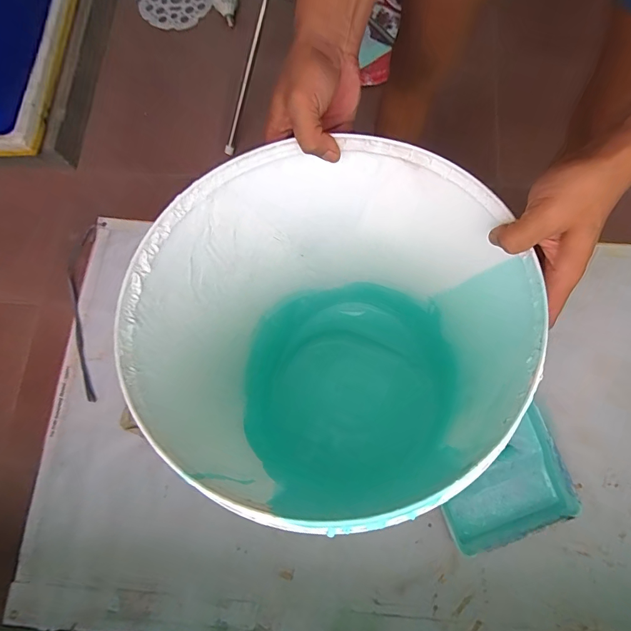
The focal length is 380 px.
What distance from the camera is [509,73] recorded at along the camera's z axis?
83.0 cm

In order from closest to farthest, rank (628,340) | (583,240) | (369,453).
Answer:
(583,240) < (369,453) < (628,340)

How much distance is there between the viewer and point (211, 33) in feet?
3.698

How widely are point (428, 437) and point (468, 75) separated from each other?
827 millimetres

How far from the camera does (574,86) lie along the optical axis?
0.772m

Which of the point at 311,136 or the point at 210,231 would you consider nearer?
the point at 311,136

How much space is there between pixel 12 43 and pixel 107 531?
124.1 cm

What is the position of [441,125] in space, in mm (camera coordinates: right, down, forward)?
(319, -460, 925)

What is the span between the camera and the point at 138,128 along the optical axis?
1.114 metres

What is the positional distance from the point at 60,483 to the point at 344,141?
91.9 centimetres

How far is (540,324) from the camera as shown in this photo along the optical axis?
9.62 inches

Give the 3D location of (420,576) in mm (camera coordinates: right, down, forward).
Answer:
(225, 548, 732)

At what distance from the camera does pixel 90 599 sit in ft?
2.623

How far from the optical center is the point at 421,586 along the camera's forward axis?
0.725 metres

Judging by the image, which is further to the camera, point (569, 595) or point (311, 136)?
point (569, 595)

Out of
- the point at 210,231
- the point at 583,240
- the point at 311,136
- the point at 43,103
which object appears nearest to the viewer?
the point at 583,240

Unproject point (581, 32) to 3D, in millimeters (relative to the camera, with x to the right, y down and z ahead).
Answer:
(540, -564, 730)

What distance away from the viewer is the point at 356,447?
0.519 m

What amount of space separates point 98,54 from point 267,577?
1.323 meters

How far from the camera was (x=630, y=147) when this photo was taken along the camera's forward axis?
0.228 metres

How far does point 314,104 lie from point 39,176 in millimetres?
986

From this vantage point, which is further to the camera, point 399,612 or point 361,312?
point 399,612

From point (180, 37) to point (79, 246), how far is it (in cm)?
62.1
